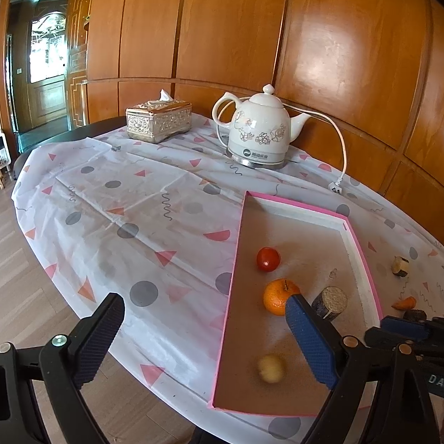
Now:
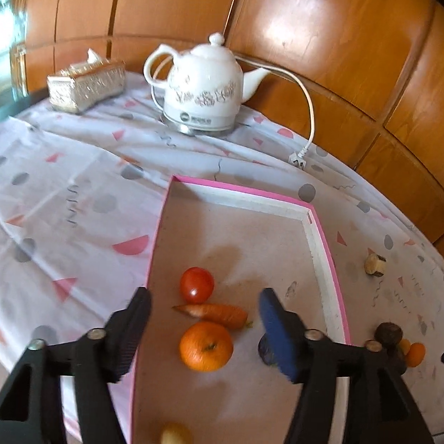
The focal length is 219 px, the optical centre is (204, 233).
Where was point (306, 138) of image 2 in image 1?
[341, 170]
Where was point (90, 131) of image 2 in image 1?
[170, 157]
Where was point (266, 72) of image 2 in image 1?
[307, 116]
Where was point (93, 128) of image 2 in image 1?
[172, 155]
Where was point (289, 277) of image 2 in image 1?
[332, 265]
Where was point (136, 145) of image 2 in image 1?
[211, 171]
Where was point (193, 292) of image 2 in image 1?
[266, 263]
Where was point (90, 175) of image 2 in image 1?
[178, 188]
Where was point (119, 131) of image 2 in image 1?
[195, 159]
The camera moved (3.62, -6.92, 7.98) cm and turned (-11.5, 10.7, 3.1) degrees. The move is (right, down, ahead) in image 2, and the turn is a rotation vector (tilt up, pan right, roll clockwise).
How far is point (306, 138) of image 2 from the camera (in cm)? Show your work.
Match in image 1: (341, 170)
Lens distortion: too large to triangulate
Depth: about 42.9 cm
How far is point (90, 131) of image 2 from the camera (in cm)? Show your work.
Match in image 1: (170, 157)
Lens distortion: too large to triangulate
Depth: about 32.9 cm
